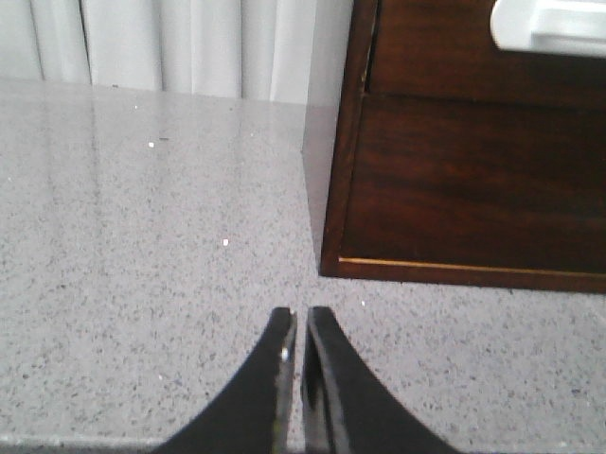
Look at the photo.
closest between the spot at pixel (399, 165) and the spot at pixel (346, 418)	the spot at pixel (346, 418)
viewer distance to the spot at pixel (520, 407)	0.22 m
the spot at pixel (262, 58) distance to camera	0.78 m
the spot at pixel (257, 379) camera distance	0.08 m
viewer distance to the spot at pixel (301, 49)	0.76 m
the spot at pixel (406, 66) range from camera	0.25 m
